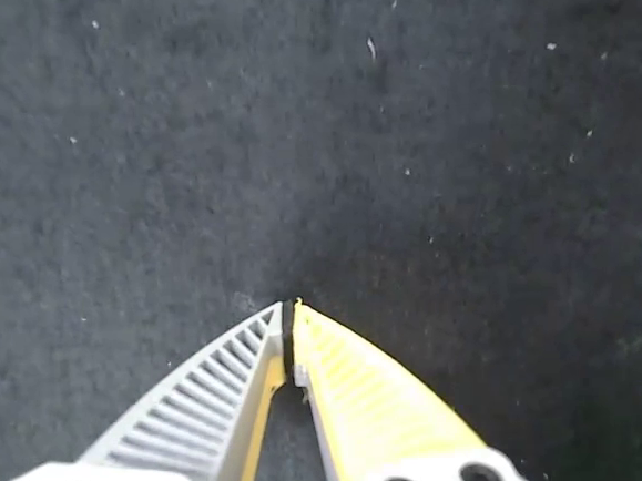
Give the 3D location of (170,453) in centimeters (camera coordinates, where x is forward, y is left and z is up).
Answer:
(8.1, 2.4, -3.4)

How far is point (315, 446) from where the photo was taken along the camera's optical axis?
0.429 feet

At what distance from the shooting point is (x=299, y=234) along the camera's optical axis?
12.6 cm

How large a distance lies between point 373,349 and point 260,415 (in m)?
0.027

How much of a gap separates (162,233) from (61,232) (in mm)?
25

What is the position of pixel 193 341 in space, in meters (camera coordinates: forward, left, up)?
(0.129, 0.033, -0.026)

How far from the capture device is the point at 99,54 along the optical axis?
12.2 cm

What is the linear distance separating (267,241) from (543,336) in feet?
0.242

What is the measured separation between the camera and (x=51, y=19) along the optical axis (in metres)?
0.122

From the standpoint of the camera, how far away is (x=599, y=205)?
0.409 feet

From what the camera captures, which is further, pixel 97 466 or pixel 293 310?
pixel 293 310

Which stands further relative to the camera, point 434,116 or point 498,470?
point 434,116

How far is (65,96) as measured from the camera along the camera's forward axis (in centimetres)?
12.3

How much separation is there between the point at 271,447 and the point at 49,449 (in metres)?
0.059

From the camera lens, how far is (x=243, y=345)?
0.371 feet

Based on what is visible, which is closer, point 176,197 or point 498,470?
point 498,470

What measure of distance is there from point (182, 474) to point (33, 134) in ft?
0.303

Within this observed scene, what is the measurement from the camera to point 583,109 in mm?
122

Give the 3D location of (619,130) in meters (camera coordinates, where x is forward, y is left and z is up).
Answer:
(0.123, -0.072, 0.027)

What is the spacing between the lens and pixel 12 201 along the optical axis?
12.6cm

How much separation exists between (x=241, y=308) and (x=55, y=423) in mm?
58
